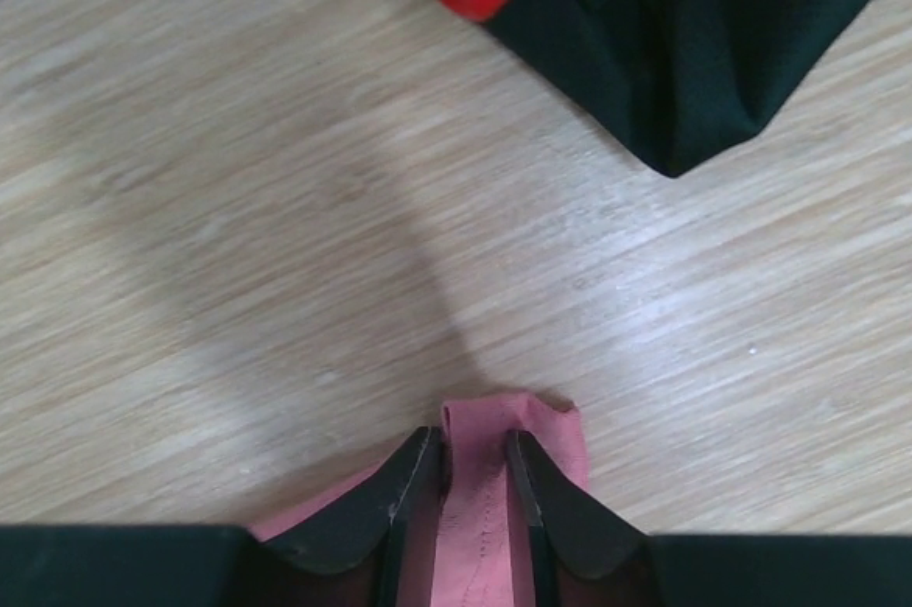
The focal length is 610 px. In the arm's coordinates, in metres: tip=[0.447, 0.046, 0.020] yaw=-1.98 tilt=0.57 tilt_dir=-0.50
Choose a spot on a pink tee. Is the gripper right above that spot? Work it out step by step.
Pink tee: at (483, 514)
Spot straight below the gripper: (470, 443)
Gap right in the picture: about 0.004 m
Gap up in the picture: about -0.022 m
Picture right, in the arm's axes = (cos(yaw), sin(yaw)) = (cos(-1.98), sin(-1.98)) = (-0.398, -0.917)
Picture up, in the arm's axes = (-sin(yaw), cos(yaw)) = (0.917, -0.398)
Move = gap right * picture right + gap up * picture up = 0.004 * (-0.398, -0.917) + (-0.022) * (0.917, -0.398) = (-0.022, 0.005) m
Target = tip + move = (0.447, 0.046) + (-0.022, 0.005) = (0.425, 0.051) m
Distance to move = sqrt((-0.022)^2 + 0.005^2) = 0.023 m
Lined up (within 0.02 m)? 0.023 >= 0.02, so no
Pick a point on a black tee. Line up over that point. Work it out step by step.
Black tee: at (666, 63)
Spot straight below the gripper: (470, 443)
Gap right in the picture: about 0.034 m
Gap up in the picture: about 0.083 m
Picture right, in the arm's axes = (cos(yaw), sin(yaw)) = (cos(-1.98), sin(-1.98)) = (-0.398, -0.917)
Picture up, in the arm's axes = (-sin(yaw), cos(yaw)) = (0.917, -0.398)
Move = gap right * picture right + gap up * picture up = 0.034 * (-0.398, -0.917) + 0.083 * (0.917, -0.398) = (0.063, -0.064) m
Target = tip + move = (0.447, 0.046) + (0.063, -0.064) = (0.510, -0.018) m
Distance to move = sqrt(0.063^2 + (-0.064)^2) = 0.090 m
Lined up to begin with (within 0.02 m)? 0.090 >= 0.02, so no
